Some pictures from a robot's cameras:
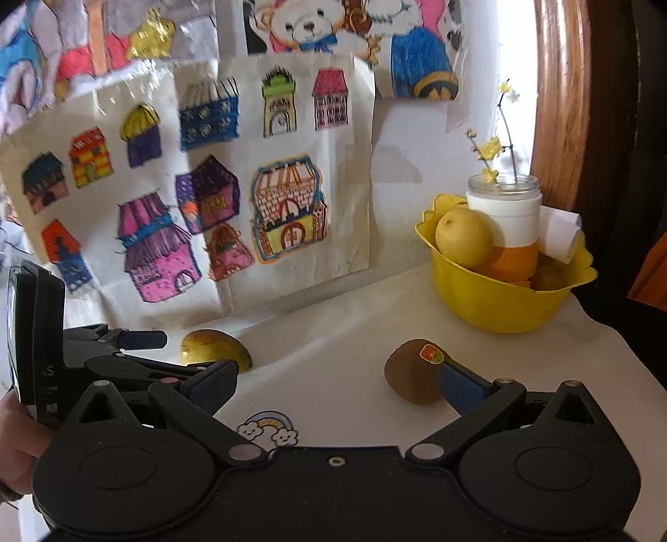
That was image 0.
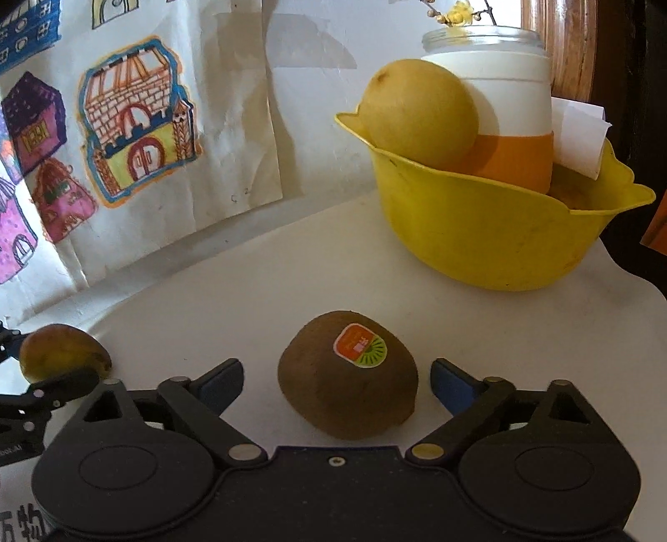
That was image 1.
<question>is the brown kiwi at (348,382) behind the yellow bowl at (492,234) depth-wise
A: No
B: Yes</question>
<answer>A</answer>
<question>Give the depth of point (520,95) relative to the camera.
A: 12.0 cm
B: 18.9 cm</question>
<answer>A</answer>
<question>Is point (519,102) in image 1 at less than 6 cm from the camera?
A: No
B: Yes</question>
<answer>A</answer>
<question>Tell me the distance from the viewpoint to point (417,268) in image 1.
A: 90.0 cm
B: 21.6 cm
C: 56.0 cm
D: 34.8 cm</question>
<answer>B</answer>
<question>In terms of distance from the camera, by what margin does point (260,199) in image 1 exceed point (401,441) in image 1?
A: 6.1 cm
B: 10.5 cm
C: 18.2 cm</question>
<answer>B</answer>
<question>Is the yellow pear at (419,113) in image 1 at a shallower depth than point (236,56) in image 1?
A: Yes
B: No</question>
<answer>A</answer>
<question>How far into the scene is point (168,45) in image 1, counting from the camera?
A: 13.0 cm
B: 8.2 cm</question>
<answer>A</answer>
